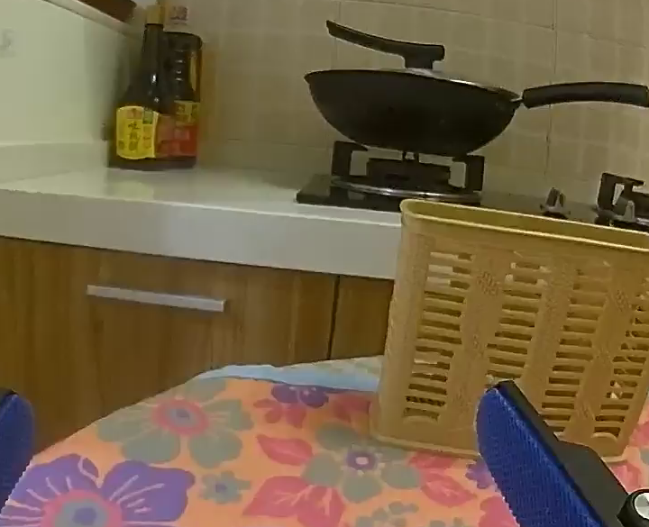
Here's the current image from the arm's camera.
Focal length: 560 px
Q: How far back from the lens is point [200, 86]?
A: 0.969 meters
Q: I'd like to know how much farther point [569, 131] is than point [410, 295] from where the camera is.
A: 0.743 meters
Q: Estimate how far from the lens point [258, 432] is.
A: 0.338 meters
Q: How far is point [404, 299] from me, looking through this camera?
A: 0.323 meters
